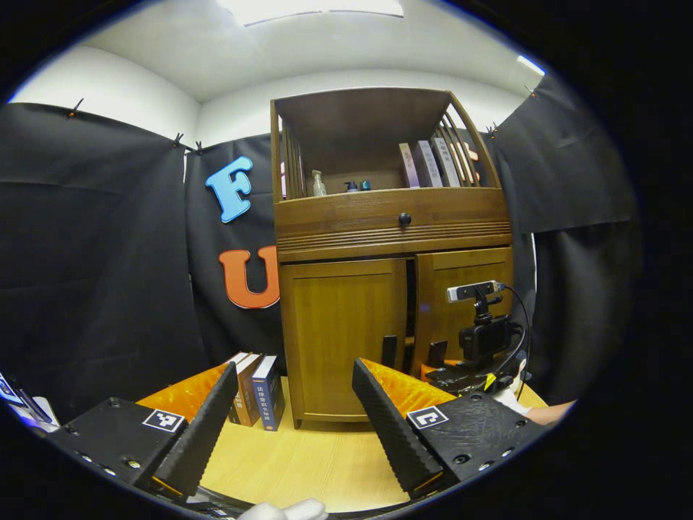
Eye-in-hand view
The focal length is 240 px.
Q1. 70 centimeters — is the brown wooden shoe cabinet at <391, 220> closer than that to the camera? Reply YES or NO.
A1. YES

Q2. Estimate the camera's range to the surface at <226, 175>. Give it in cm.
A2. About 91.3 centimeters

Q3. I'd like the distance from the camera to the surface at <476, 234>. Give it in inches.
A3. About 17.4 inches

